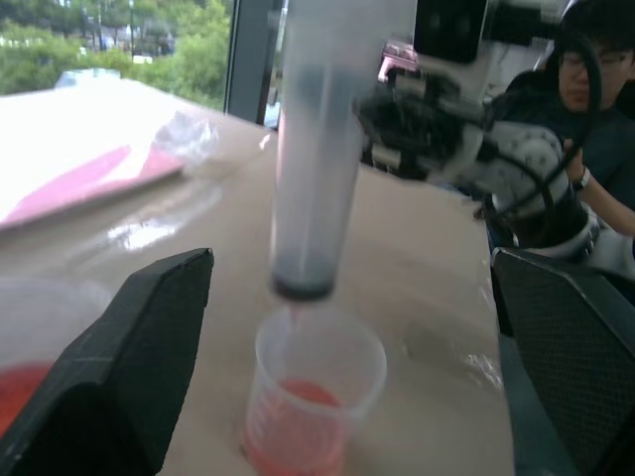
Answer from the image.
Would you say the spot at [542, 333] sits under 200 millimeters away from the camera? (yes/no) yes
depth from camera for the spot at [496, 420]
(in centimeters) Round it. approximately 30 centimeters
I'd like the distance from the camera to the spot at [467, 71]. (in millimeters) approximately 217 millimeters
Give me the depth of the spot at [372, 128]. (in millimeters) approximately 216 millimeters
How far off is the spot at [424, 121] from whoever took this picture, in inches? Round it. approximately 8 inches
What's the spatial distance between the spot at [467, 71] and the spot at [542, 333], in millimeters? approximately 182 millimeters
